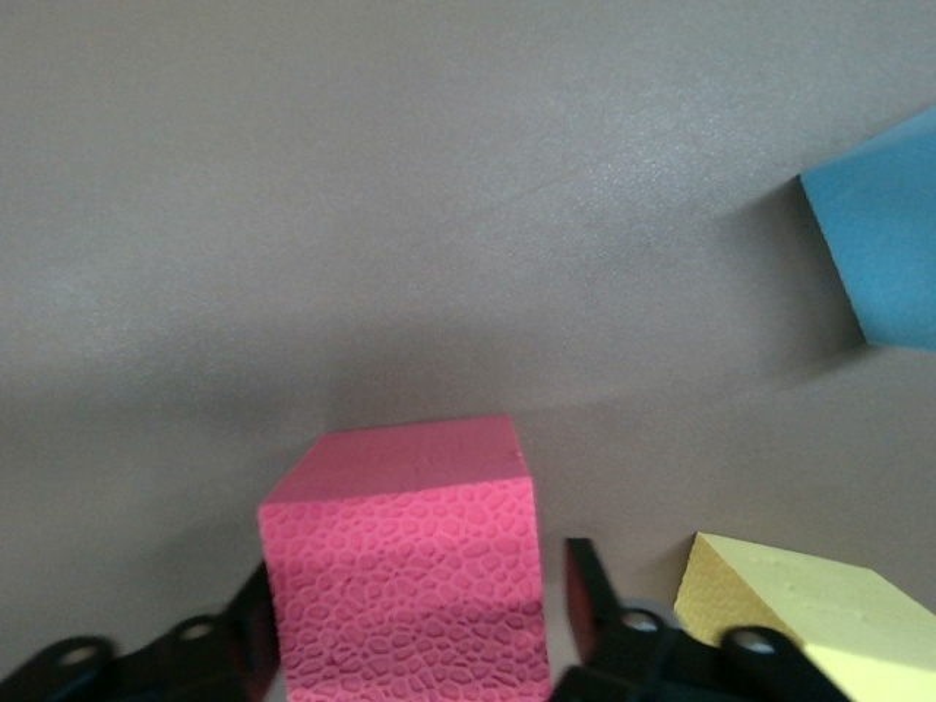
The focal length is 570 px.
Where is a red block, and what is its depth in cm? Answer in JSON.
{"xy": [401, 547], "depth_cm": 12.2}
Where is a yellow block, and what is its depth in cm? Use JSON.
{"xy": [850, 620], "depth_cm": 15.0}
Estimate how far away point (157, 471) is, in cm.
18.0
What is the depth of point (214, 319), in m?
0.175
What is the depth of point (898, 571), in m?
0.192
